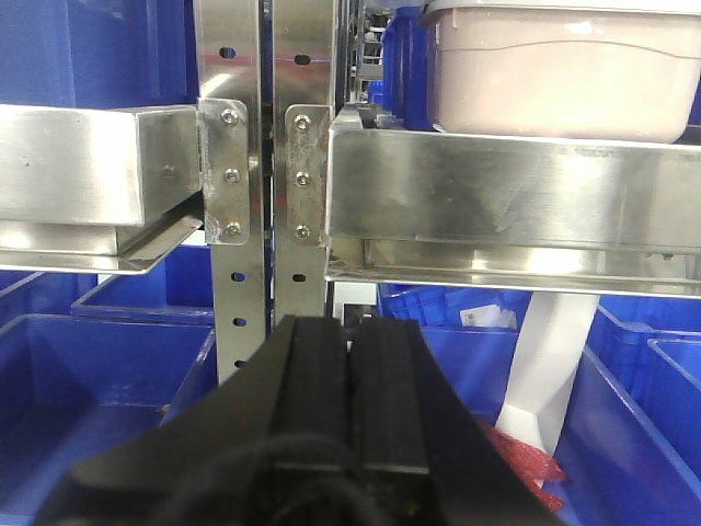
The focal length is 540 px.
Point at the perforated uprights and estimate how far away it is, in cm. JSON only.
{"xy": [228, 296], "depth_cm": 50.9}
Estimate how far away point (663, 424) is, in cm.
85.4
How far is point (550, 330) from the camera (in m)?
0.904
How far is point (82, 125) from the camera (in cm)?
30.2
